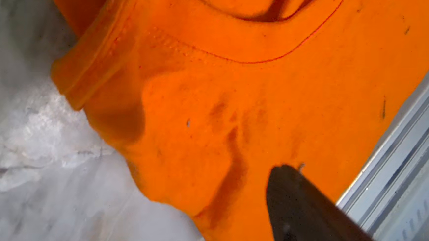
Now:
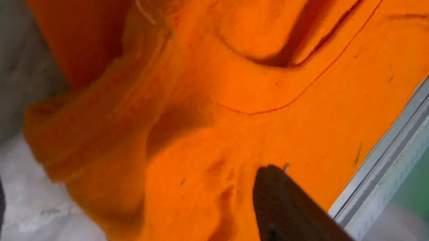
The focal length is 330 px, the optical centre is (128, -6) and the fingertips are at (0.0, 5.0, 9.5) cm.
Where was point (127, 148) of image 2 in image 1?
[121, 71]
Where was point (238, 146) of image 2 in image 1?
[236, 91]
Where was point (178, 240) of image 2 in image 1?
[191, 171]
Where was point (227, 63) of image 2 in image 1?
[207, 18]
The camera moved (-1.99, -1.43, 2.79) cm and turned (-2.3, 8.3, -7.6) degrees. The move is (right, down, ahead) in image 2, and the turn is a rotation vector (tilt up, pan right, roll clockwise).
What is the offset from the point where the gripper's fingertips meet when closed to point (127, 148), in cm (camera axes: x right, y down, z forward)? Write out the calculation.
Same point in image 1: (121, 71)
Lens distortion: small
With the camera's turn undone = (121, 71) rotated by (2.3, -8.3, 7.6) degrees = (64, 53)
Shift in y = 53 − 148 = -95 px
Pixels from centre = 53 − (-6) = 59 px
Depth = (focal length × move down − pixels from centre × move ahead) / shift = (330 × (-1.43) − 59 × 2.79) / (-95) = (-471.9 − 164.61) / (-95) = -636.51 / (-95) = 6.7 cm
Right of the camera ≈ 0.0 cm
Down from the camera ≈ 2.9 cm
Offset = (right, down, depth) − fingertips = (0.0, 2.9, 6.7) − (0.0, 5.0, 9.5) = (0.0, -2.1, -2.8) cm
If I closed now, would that point be between the fingertips? no
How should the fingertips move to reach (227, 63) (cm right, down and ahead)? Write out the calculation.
Same point in image 1: (207, 18)
Lens distortion: small
With the camera's turn undone = (207, 18) rotated by (2.3, -8.3, 7.6) degrees = (155, 11)
Shift in x = 155 − 227 = -72 px
Pixels from centre = 155 − 128 = 27 px
Depth = (focal length × move right − pixels from centre × move ahead) / shift = (330 × (-1.99) − 27 × 2.79) / (-72) = (-656.7 − 75.33) / (-72) = -732.03 / (-72) = 10.2 cm
Right of the camera = (x − centre x) × depth / focal length = (227 − 128) × 10.2 / 330 = 3.1 cm
Down from the camera = (y − centre y) × depth / focal length = (63 − (-6)) × 10.2 / 330 = 2.1 cm
Offset = (right, down, depth) − fingertips = (3.1, 2.1, 10.2) − (0.0, 5.0, 9.5) = (3.1, -2.9, 0.7) cm
If I closed now, would that point be between the fingertips? no
